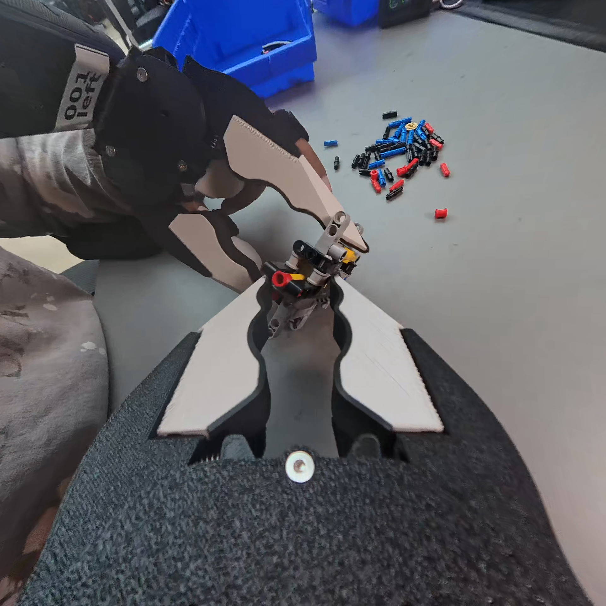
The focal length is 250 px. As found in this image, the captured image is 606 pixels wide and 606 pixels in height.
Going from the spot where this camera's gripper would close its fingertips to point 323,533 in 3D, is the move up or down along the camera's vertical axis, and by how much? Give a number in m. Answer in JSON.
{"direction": "down", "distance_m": 0.053}

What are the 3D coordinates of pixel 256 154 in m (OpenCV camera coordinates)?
(-0.025, -0.081, 0.138)

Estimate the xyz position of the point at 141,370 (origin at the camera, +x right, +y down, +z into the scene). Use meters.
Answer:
(-0.138, 0.057, 0.217)

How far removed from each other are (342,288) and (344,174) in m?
0.197

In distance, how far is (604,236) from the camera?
167mm

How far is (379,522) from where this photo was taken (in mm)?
44

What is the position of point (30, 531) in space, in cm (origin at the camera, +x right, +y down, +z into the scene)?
(-16.0, 13.4, 14.9)

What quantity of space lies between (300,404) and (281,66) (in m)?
0.444

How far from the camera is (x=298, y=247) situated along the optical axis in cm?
13.7

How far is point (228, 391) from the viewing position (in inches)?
2.81

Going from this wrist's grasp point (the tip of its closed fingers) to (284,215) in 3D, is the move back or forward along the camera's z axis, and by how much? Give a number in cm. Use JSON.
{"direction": "forward", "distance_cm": 10.9}

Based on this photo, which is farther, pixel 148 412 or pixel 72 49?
pixel 72 49

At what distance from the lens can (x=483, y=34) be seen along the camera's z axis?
1.060 ft

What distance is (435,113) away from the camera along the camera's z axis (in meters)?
0.275

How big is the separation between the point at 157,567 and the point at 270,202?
282 mm

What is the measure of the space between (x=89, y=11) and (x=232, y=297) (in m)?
5.505

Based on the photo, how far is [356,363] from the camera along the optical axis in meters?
0.081

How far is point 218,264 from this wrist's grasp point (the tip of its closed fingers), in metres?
0.058

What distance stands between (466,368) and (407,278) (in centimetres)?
7.2

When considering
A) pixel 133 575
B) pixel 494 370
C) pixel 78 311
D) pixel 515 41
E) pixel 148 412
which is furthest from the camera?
pixel 515 41

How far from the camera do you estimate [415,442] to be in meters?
0.060

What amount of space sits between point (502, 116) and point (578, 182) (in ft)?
0.345

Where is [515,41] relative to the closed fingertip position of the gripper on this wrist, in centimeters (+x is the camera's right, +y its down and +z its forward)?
(24.8, -29.1, 14.4)

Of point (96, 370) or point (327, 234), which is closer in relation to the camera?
point (327, 234)

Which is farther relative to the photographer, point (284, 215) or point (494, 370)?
point (284, 215)

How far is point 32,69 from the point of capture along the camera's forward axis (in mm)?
90

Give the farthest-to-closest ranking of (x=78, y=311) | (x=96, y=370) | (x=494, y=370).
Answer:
(x=78, y=311), (x=96, y=370), (x=494, y=370)
